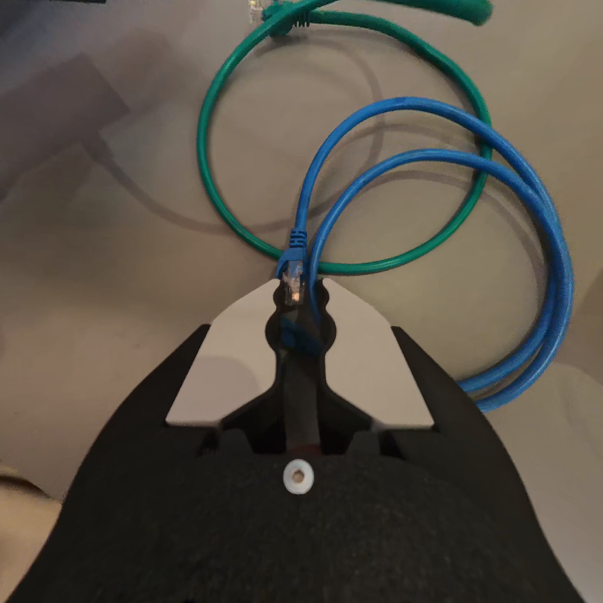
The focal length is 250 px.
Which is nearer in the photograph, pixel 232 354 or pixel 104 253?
pixel 232 354

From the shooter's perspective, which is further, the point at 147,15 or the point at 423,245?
the point at 147,15

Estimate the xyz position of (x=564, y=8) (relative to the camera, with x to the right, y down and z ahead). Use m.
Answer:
(0.184, -0.206, 0.177)

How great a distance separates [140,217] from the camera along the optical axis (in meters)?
0.153

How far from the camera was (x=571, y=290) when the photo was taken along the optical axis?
137 mm

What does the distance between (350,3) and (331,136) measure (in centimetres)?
12.3

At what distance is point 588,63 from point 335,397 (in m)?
0.281

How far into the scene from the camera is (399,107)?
14.8 cm

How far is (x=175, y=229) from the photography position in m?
0.152

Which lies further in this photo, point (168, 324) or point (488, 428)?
point (168, 324)

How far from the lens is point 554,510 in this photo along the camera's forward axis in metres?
0.129

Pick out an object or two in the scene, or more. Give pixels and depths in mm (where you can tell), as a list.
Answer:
- blue cord (456, 156)
- blue boot (300, 339): 141 mm
- green cord (203, 147)

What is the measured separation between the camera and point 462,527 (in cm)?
4.3

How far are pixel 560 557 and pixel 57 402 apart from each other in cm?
26.9

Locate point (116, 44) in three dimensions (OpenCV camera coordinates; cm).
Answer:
(-12.5, -17.4, 17.1)

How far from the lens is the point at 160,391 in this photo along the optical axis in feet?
0.229

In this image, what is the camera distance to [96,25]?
173 mm

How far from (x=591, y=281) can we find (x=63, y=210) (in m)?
0.315
